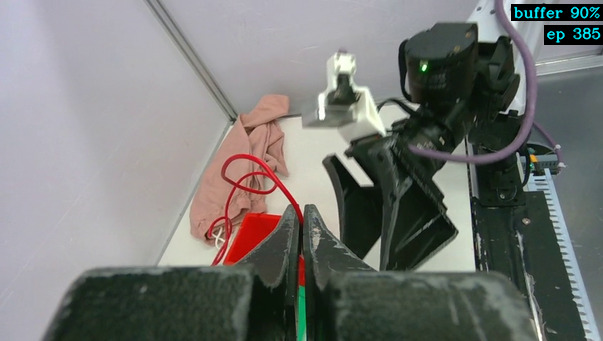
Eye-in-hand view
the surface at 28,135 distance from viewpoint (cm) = 57
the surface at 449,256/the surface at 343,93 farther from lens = surface at 449,256
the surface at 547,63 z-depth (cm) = 71
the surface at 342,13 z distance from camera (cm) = 73
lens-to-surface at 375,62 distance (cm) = 81
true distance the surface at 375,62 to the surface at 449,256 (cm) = 53
